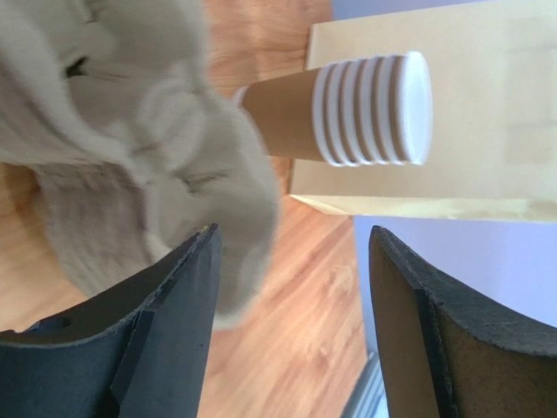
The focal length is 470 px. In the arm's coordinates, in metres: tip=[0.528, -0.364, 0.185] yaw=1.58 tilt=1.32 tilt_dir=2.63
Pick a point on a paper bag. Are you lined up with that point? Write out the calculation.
Paper bag: pixel (495, 175)
Going straight down, the gripper lands at: (87, 234)
Error right in the image ≈ 0.324 m
Error up in the image ≈ 0.058 m
Image right, in the arm's axes = (cos(yaw), sin(yaw)) = (cos(1.58), sin(1.58)) = (-0.009, 1.000)
Image up, in the arm's axes = (-sin(yaw), cos(yaw)) = (-1.000, -0.009)
Move = error right × image right + error up × image up = 0.324 × (-0.009, 1.000) + 0.058 × (-1.000, -0.009) = (-0.061, 0.323) m
Goal = tip + move = (0.528, -0.364) + (-0.061, 0.323) = (0.467, -0.041) m
Distance to move = √((-0.061)² + 0.323²) = 0.329 m
Lined up (within 0.02 m)? 0.329 ≥ 0.02, so no
